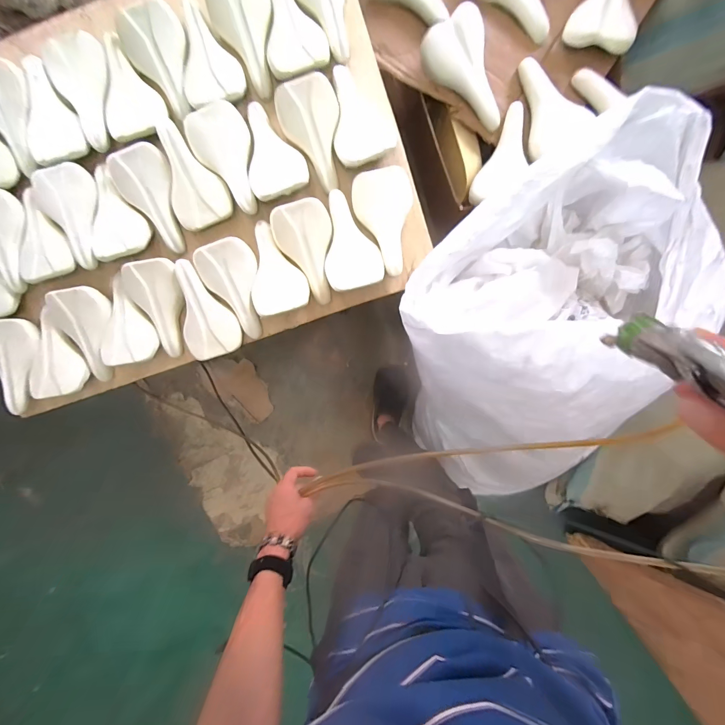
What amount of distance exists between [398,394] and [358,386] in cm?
15.8

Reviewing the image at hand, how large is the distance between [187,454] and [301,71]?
132.4 centimetres

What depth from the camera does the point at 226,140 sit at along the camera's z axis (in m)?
0.727

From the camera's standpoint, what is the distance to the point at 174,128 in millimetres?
723

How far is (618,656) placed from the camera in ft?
5.189

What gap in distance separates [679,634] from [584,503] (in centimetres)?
59.9

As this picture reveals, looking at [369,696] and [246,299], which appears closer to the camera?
[369,696]

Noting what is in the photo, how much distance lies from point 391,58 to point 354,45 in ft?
0.487

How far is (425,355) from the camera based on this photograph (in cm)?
69.5

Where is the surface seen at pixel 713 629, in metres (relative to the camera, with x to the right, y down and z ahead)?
(1.075, 0.817, 1.015)

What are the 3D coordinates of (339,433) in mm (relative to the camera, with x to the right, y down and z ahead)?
(-89, 279, 1301)

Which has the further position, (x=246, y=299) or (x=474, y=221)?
(x=246, y=299)

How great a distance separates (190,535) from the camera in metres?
1.902

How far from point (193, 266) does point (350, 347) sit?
0.624 metres

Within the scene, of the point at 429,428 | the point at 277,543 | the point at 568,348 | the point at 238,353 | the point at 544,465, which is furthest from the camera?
the point at 238,353

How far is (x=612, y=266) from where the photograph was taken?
0.738 m

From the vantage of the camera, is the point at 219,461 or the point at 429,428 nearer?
the point at 429,428

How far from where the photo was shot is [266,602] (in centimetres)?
42.0

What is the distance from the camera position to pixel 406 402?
1.281m

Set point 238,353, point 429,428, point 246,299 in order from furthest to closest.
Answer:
1. point 238,353
2. point 429,428
3. point 246,299

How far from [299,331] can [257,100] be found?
2.167 feet

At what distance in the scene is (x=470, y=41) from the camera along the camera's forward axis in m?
0.789

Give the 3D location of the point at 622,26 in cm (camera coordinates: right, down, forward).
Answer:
(61.0, -78.8, 77.8)
